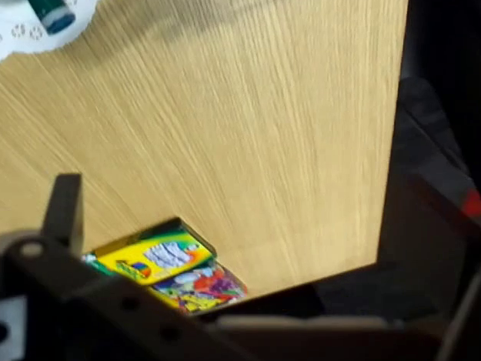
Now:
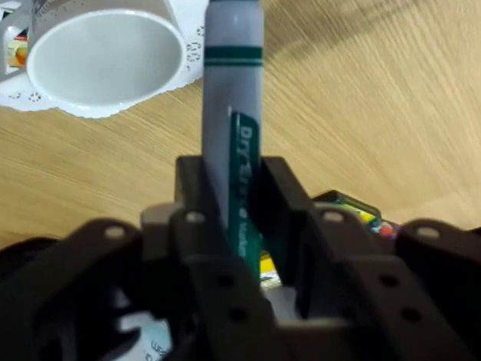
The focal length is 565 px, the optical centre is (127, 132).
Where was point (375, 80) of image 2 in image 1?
[230, 85]
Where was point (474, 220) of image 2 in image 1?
[294, 276]
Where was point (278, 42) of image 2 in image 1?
[150, 16]
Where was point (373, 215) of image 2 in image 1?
[210, 253]
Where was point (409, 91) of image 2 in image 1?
[258, 105]
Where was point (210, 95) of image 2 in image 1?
moved
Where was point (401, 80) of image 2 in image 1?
[252, 90]
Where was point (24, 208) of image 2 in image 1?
out of view
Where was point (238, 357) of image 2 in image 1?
on the gripper
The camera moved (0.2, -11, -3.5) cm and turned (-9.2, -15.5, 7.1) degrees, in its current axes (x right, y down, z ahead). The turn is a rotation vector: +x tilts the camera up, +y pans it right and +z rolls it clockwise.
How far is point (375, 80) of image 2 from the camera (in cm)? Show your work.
Same point in image 1: (230, 85)
Lens distortion: small
Corrected for the turn = (230, 85) rotated by (9.2, 15.5, -7.1) degrees = (393, -42)
Disparity in y = -42 − 80 = -122 px
Pixels from centre = -42 − 132 = -174 px
Depth = (focal length × move down − pixels from centre × move ahead) / disparity = (565 × (-11) − (-174) × (-3.5)) / (-122) = (-6215 − 609) / (-122) = -6824 / (-122) = 55.9 cm
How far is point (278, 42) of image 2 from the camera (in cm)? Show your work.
Same point in image 1: (150, 16)
Lens distortion: small
Corrected for the turn = (150, 16) rotated by (9.2, 15.5, -7.1) degrees = (291, -103)
Disparity in y = -103 − 42 = -145 px
Pixels from centre = -103 − 132 = -235 px
Depth = (focal length × move down − pixels from centre × move ahead) / disparity = (565 × (-11) − (-235) × (-3.5)) / (-145) = (-6215 − 822.5) / (-145) = -7037.5 / (-145) = 48.5 cm
